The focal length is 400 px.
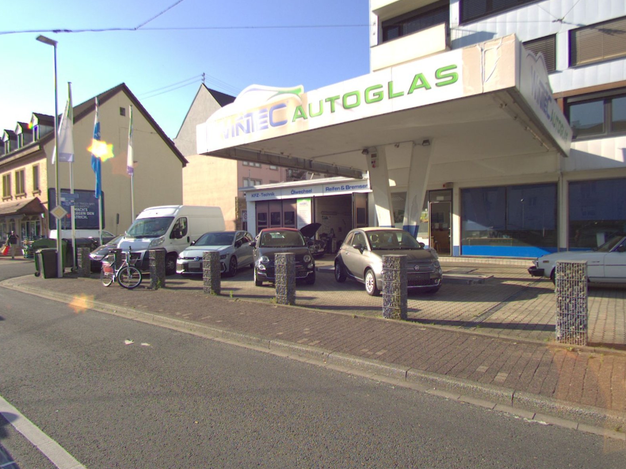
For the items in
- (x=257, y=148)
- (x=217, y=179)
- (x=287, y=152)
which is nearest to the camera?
(x=257, y=148)

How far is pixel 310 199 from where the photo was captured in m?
22.2

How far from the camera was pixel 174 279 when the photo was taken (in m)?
12.4

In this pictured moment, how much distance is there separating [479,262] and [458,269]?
7.56 feet

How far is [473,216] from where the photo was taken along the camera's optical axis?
54.4 ft

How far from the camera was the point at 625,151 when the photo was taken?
13.1 metres

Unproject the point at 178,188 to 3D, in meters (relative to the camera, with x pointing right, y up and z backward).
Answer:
(-12.17, 4.00, -35.03)

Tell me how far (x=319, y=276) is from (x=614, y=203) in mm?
10328

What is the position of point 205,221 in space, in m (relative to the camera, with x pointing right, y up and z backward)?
(-4.31, 0.49, -15.58)

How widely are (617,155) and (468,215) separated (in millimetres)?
5078

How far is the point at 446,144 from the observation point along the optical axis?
12541 mm

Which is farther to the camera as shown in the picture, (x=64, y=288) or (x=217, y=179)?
(x=217, y=179)

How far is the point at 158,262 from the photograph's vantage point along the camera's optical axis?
10.5 meters

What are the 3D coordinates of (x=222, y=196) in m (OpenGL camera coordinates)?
(-9.76, 3.97, -41.97)

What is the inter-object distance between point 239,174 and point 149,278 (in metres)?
29.0

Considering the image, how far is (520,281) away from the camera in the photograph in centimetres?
1100

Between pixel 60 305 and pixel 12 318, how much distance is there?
1604 millimetres

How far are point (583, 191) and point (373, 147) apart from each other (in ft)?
25.8

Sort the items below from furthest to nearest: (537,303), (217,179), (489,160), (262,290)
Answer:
(217,179) → (489,160) → (262,290) → (537,303)

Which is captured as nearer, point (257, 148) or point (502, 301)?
point (502, 301)

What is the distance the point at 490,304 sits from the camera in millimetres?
7714

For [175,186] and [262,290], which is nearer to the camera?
[262,290]

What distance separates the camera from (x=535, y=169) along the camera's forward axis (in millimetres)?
14631
